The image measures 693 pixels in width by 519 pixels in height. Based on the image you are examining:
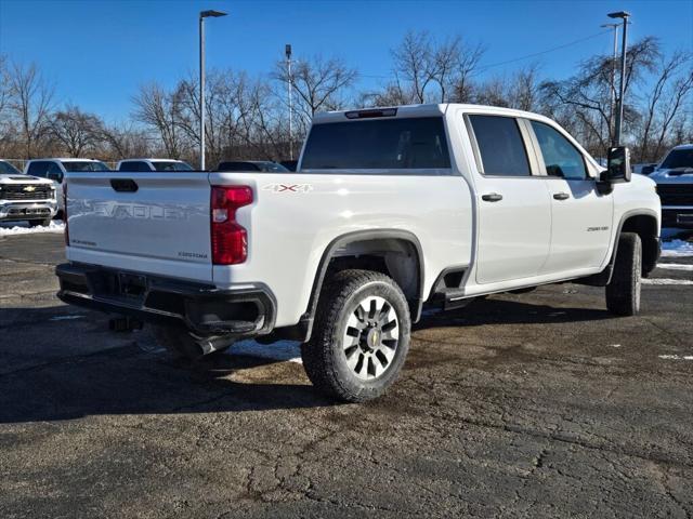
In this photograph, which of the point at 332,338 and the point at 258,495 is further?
the point at 332,338

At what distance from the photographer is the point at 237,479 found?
3479mm

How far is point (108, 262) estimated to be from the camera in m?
4.52

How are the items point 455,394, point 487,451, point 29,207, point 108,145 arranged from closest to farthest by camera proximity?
point 487,451, point 455,394, point 29,207, point 108,145

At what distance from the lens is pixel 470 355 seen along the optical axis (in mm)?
5809

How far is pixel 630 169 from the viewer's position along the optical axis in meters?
6.34

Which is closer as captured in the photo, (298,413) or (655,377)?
(298,413)

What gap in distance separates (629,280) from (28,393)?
5.67 meters

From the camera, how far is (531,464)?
3.65 meters

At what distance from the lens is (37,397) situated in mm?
4688

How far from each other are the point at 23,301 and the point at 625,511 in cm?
715

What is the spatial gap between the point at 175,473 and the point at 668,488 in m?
2.45

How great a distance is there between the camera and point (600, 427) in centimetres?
416

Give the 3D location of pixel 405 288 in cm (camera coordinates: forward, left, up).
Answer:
(503, -43, -21)

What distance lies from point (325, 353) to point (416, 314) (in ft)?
3.25

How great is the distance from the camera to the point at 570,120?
38.9m

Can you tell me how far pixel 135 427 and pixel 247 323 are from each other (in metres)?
1.01

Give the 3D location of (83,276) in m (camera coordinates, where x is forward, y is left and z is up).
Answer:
(4.60, 1.75, -0.11)

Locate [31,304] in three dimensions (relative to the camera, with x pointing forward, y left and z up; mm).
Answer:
(7945, 3621, -517)

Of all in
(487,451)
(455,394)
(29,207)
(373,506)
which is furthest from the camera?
(29,207)

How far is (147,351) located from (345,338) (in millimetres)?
2235

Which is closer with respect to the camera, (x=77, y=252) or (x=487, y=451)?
(x=487, y=451)

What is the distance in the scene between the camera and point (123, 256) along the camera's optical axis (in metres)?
4.41
